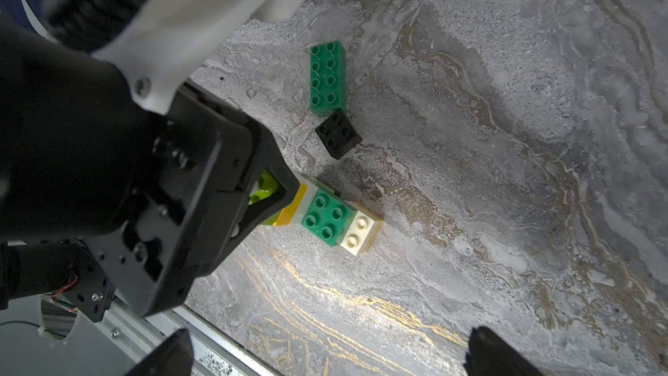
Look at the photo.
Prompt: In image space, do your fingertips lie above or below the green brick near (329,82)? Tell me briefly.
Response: The fingertips appear below the green brick near (329,82) in the photo.

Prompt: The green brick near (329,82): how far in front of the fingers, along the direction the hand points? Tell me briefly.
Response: Something like 8.9 inches.

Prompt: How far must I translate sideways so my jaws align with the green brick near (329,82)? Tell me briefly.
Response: For the green brick near (329,82): 0.3 inches left.

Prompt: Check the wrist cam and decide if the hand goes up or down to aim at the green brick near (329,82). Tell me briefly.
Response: Head up to aim at the green brick near (329,82).

